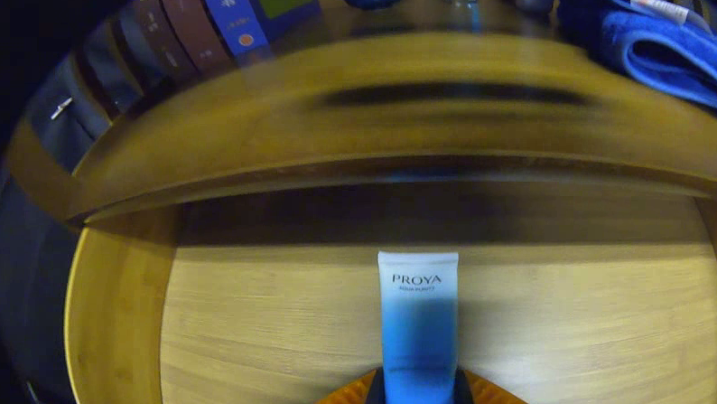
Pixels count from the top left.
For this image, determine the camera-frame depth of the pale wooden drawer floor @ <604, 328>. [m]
0.116 m.
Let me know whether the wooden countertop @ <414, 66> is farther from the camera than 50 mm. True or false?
true
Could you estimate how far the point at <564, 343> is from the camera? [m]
Close to 0.120 m.
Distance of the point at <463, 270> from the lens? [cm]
I'd estimate 16.5 cm.
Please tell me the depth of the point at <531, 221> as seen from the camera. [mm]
It's roughly 169 mm from the lens.
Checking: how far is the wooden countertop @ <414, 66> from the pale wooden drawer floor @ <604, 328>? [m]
Estimated: 0.193 m.
